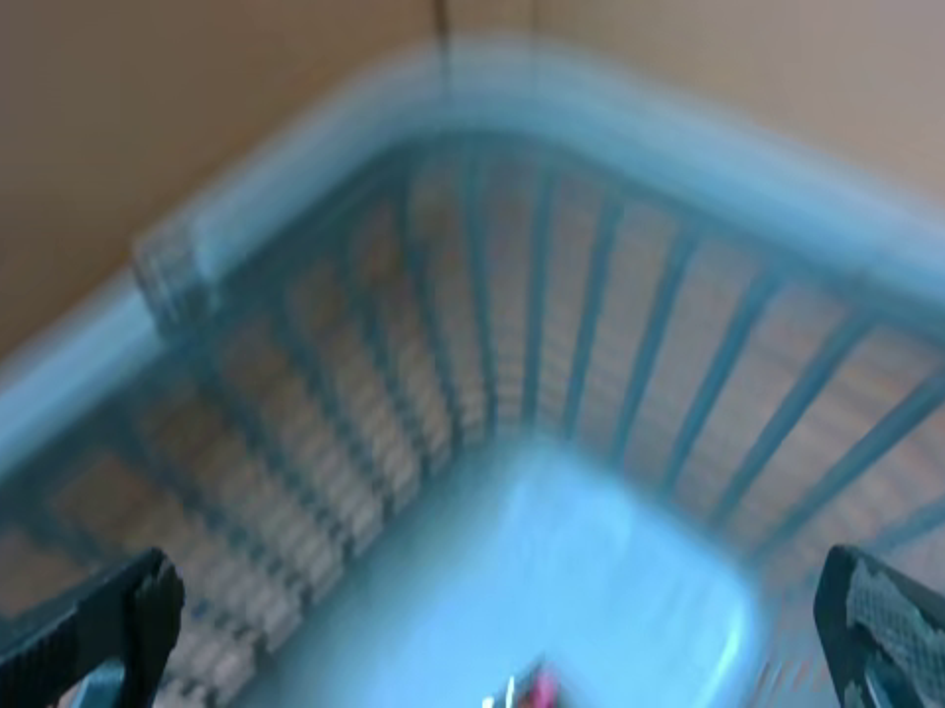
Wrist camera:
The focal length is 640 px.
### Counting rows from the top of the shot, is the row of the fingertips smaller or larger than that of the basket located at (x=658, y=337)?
Larger.

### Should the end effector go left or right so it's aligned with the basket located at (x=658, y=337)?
Right.

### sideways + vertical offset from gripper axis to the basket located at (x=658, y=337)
76mm right and 54mm down.

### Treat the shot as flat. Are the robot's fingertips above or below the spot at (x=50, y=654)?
Above.

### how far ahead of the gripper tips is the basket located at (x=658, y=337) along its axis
206mm.

